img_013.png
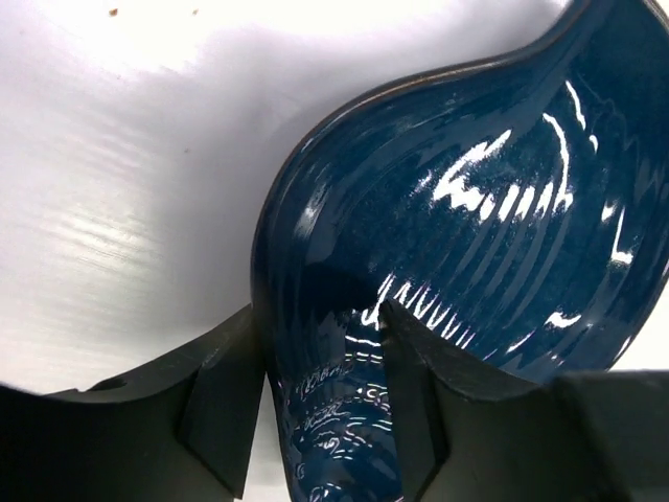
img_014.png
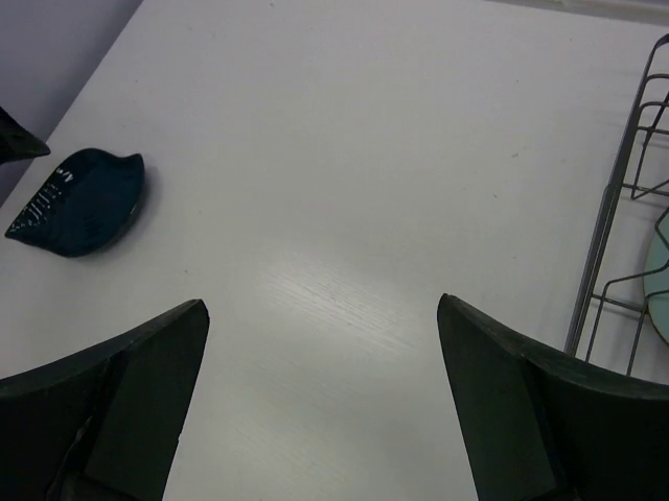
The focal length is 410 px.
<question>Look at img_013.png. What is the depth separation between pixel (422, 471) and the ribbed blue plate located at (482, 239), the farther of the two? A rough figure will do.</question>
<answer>around 7 cm</answer>
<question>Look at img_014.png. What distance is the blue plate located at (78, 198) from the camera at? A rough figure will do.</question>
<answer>around 54 cm</answer>
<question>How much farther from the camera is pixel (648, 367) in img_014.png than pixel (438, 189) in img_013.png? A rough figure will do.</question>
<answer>20 cm</answer>
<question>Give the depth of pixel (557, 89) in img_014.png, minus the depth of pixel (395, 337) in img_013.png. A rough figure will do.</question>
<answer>33 cm</answer>
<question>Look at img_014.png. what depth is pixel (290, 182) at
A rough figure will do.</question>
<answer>around 48 cm</answer>
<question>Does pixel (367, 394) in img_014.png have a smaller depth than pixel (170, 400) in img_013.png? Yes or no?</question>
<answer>no</answer>
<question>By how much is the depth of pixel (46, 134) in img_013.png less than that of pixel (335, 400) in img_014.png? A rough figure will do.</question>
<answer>28 cm</answer>
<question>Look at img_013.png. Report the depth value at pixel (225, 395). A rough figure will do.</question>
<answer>around 9 cm</answer>
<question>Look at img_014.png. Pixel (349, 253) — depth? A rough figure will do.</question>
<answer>around 44 cm</answer>
